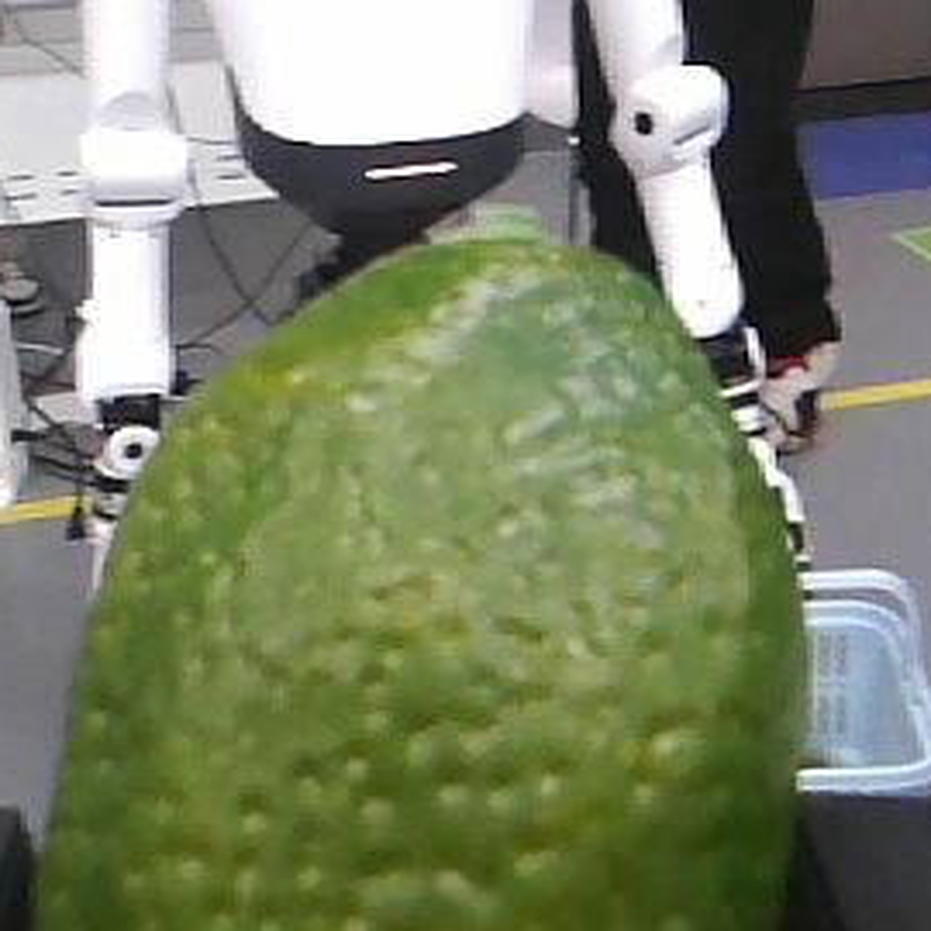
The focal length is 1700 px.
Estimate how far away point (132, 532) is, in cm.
12.1
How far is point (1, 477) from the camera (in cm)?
285.8
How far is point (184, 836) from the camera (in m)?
0.104
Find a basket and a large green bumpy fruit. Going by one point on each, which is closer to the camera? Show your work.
Basket: at (874, 712), depth ≈ 183.7 cm
Large green bumpy fruit: at (415, 849), depth ≈ 10.0 cm
Depths: 10.0 < 183.7
Answer: large green bumpy fruit
